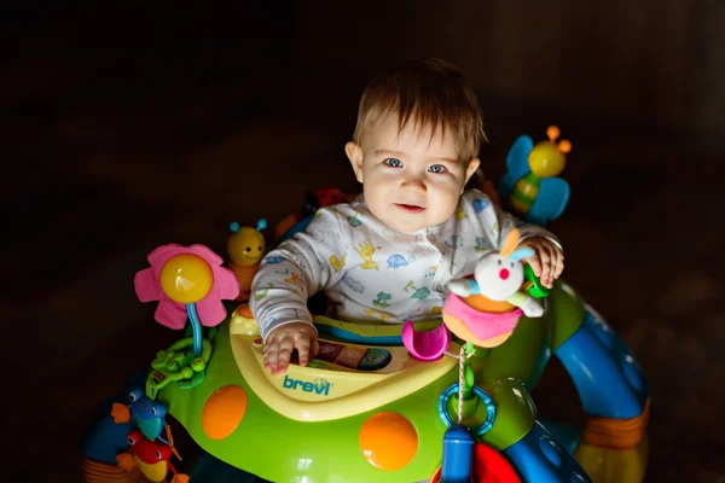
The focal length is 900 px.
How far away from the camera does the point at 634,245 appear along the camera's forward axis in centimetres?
206

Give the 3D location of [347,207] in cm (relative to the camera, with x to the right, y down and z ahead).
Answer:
(-2, -5, 120)

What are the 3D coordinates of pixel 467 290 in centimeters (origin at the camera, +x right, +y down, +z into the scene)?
(10, 5, 84)

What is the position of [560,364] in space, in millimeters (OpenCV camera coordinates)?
(359, 223, 1638)

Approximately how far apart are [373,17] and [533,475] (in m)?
2.42

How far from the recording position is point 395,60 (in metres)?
2.95

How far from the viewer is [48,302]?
5.65ft

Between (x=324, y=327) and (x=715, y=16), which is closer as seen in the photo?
(x=324, y=327)

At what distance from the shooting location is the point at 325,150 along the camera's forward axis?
2.45 meters

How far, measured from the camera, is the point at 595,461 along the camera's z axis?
130 cm

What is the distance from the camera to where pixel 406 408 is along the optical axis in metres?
0.95

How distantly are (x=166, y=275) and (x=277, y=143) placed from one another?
155 cm

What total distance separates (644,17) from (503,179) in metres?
1.82

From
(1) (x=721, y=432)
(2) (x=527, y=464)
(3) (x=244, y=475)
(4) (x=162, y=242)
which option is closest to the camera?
(2) (x=527, y=464)

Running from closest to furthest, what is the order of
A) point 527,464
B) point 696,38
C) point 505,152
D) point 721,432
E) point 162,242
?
point 527,464
point 721,432
point 162,242
point 505,152
point 696,38

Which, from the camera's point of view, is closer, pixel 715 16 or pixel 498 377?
pixel 498 377

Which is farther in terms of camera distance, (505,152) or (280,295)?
(505,152)

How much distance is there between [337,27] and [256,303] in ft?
7.26

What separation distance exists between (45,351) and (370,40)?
181 cm

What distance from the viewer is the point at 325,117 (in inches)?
104

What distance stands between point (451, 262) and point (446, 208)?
105mm

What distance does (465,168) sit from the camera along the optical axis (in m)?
1.14

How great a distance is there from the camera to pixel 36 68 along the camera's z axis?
2.79 metres
